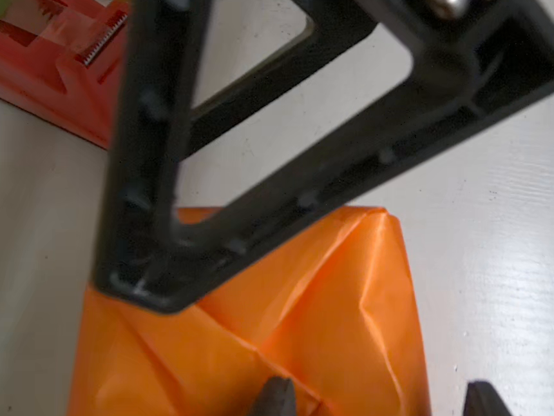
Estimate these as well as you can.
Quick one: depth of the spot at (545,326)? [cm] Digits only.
22.0
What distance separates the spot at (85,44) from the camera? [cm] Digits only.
22.3
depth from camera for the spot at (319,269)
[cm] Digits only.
10.8
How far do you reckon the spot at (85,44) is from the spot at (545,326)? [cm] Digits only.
27.2
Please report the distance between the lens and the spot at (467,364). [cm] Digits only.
22.0
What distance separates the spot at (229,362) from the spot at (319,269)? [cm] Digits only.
2.7
